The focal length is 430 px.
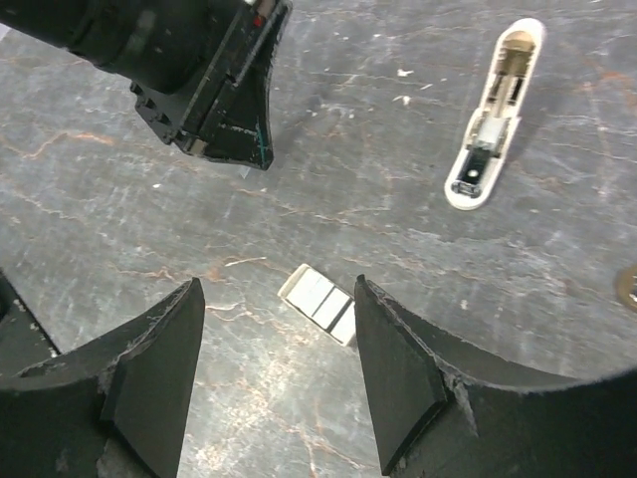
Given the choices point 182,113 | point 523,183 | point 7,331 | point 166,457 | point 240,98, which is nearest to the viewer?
point 166,457

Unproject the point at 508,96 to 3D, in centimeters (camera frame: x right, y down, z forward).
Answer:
(11.5, -8.7, 27.1)

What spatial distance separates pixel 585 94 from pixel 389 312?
0.882ft

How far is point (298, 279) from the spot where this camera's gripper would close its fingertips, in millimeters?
154

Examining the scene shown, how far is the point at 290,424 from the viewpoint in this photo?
279 millimetres

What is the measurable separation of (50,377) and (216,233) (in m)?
0.280

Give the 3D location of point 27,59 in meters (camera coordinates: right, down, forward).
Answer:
(-0.352, -0.217, 0.489)

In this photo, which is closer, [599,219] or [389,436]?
[389,436]

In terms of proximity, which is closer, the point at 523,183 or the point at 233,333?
the point at 523,183

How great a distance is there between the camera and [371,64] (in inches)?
13.81

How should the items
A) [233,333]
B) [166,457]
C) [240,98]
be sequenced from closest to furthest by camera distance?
[166,457]
[240,98]
[233,333]

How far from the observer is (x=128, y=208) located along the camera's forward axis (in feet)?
1.221

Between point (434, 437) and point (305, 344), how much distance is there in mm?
225

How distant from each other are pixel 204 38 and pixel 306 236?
0.154 meters

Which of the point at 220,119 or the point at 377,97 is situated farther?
the point at 377,97

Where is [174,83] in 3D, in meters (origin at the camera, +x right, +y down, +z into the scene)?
(-0.074, -0.080, 0.215)

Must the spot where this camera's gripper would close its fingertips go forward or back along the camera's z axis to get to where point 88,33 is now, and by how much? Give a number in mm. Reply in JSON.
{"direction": "forward", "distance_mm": 26}

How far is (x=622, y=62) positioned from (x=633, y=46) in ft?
0.043

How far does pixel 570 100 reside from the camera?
29.9cm

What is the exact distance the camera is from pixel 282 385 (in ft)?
0.946

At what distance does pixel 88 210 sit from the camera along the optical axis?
386 millimetres

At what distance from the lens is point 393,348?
3.87 inches

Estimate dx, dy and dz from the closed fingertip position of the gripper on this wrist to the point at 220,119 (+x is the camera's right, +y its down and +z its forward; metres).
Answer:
(-0.041, -0.084, 0.088)

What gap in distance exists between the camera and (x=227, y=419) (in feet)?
0.953

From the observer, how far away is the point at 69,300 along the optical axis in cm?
35.9

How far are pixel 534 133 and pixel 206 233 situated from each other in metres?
0.247

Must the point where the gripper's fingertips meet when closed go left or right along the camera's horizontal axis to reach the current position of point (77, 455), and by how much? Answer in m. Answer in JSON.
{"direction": "left", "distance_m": 0.020}
